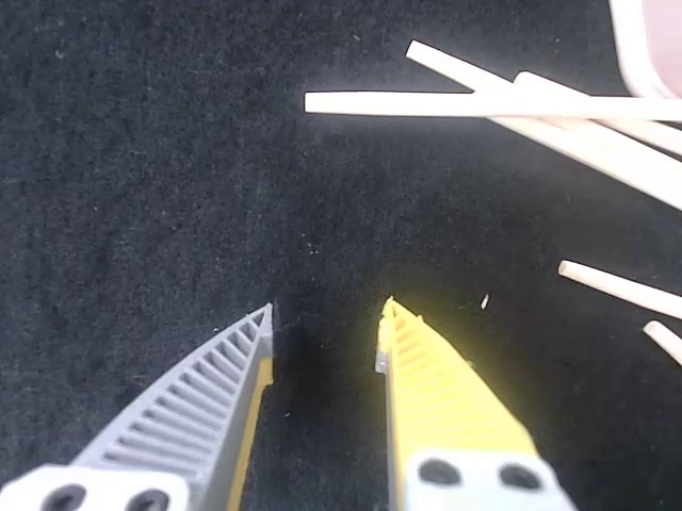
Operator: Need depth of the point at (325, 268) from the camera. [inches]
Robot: 5.3 in
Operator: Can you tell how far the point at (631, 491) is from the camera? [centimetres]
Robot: 13.2 cm
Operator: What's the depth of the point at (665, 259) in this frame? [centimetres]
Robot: 13.5 cm
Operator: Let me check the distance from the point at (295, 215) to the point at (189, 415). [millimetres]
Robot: 62 mm
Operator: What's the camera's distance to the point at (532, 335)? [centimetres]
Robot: 13.4 cm
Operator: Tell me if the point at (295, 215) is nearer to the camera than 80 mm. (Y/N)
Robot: N
